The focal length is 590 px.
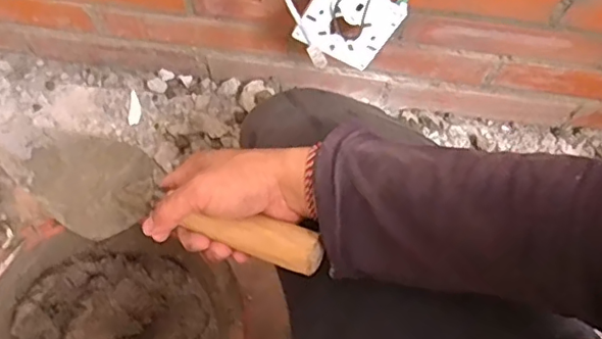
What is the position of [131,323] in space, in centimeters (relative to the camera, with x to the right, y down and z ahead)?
(-16.7, 15.0, 59.1)

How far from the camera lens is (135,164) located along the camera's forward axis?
0.522 metres

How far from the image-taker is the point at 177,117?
77.1 cm

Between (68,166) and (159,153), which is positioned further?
(159,153)

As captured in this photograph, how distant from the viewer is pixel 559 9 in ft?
1.899

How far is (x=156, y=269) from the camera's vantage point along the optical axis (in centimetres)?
60.2

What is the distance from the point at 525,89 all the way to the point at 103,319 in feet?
1.802

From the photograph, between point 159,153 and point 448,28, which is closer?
point 448,28

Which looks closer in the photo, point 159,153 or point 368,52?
point 368,52

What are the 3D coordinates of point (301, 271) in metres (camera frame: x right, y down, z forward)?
(0.000, 0.071, 0.421)

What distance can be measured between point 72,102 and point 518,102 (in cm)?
58.4

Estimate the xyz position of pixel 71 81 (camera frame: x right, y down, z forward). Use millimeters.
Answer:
(-311, -120, 799)

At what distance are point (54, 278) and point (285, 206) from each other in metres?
0.285

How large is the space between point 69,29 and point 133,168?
319mm

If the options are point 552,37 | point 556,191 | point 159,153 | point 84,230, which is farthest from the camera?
point 159,153

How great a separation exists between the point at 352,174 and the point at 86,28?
0.493m

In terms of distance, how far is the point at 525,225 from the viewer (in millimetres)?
348

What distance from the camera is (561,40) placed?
62.4 centimetres

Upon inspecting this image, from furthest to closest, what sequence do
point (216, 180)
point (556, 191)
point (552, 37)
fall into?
point (552, 37) > point (216, 180) > point (556, 191)

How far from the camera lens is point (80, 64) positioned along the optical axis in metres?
0.809

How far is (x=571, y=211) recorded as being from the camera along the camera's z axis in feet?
1.114

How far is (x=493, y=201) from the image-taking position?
1.168 feet

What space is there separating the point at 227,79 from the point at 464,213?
0.497m
